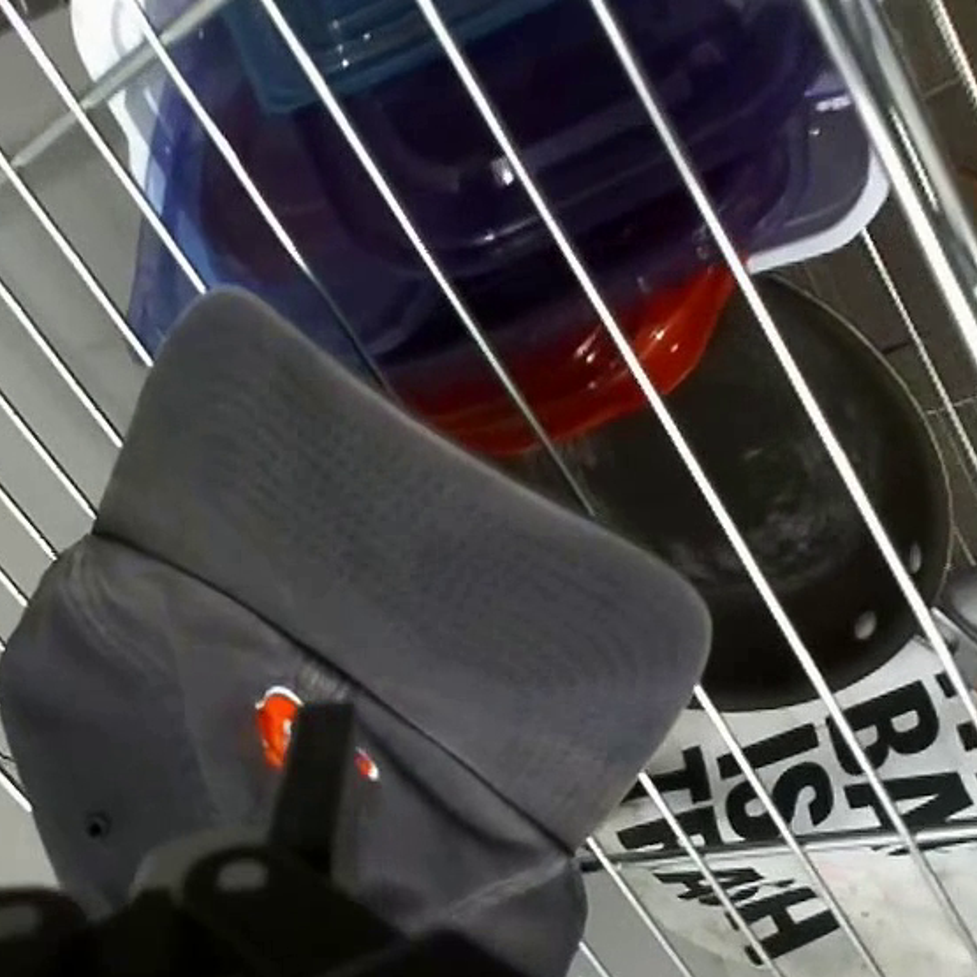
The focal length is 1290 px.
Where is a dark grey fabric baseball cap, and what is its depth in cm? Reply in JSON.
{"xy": [314, 560], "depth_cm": 29.3}
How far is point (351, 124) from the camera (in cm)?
40.9
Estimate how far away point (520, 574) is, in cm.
27.6
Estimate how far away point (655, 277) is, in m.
0.421
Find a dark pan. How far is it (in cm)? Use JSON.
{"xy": [736, 407], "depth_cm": 60.3}
